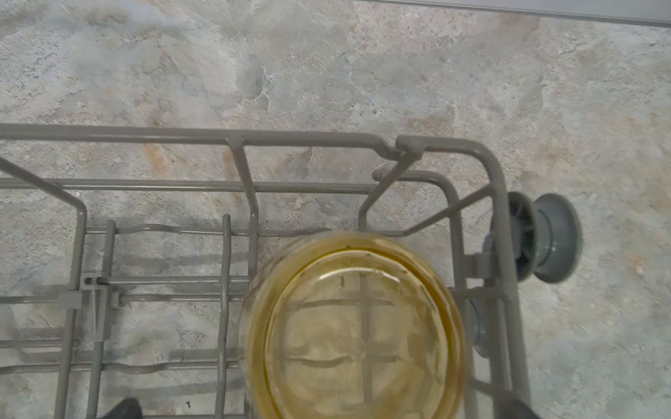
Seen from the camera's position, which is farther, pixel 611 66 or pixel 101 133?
pixel 611 66

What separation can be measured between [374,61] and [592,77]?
14.4 cm

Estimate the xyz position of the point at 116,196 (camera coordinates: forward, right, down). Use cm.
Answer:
(20.3, -11.5, -0.6)

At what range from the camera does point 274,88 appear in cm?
22.8

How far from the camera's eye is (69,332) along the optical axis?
187mm

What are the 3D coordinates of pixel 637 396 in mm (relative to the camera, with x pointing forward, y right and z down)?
(224, 162, 94)

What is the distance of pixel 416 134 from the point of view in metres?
0.24

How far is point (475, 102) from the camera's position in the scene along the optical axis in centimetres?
24.5

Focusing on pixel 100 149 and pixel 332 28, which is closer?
pixel 100 149

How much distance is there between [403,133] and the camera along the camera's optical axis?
0.23 metres

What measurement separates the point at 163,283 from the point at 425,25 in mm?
210

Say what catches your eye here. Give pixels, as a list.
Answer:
- amber tumbler (355, 363)

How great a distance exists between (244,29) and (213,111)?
0.174 feet

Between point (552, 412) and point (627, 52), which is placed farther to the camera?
point (627, 52)

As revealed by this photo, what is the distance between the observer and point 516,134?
24.5 centimetres

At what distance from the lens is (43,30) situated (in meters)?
0.21

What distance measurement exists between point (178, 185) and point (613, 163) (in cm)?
25.8

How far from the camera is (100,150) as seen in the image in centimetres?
20.6
